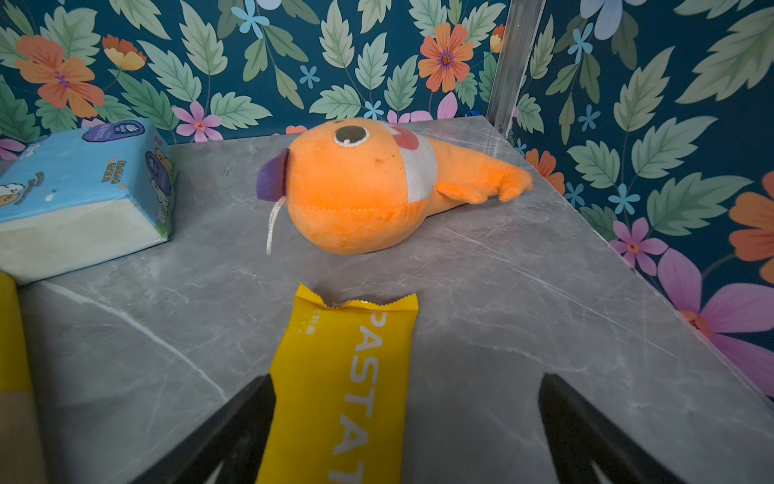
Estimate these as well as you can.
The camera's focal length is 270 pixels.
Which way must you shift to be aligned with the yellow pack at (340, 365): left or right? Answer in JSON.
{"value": "left"}

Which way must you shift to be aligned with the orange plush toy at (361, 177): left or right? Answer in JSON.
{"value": "left"}

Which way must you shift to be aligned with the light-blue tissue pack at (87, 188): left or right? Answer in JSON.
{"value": "left"}

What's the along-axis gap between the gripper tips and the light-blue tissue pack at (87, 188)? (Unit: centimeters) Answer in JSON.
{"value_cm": 13.6}

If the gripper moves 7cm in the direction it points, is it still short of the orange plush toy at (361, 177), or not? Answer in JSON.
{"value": true}

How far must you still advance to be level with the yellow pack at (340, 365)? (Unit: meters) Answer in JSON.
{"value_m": 0.043}

